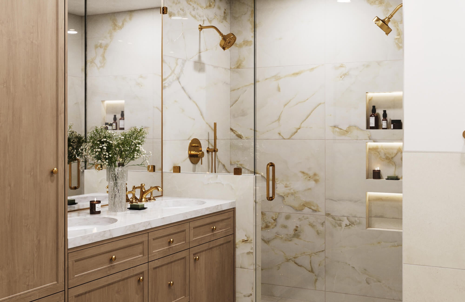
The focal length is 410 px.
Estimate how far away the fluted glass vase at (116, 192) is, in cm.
244.7
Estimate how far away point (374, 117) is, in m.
3.057
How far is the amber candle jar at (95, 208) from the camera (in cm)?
233.6
